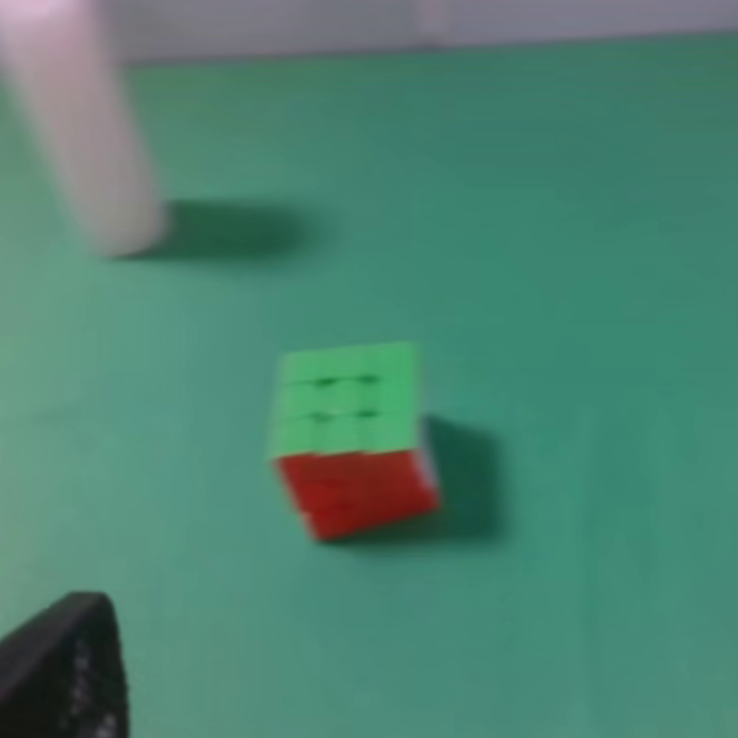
- measured depth of the tall white cylinder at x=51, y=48 (millimetres): 435
- measured depth of the cube (millimetres): 379
- claw alignment to the tall white cylinder (millimetres): left by 173, up by 43
- left/right shift for the cube (millimetres): left by 37
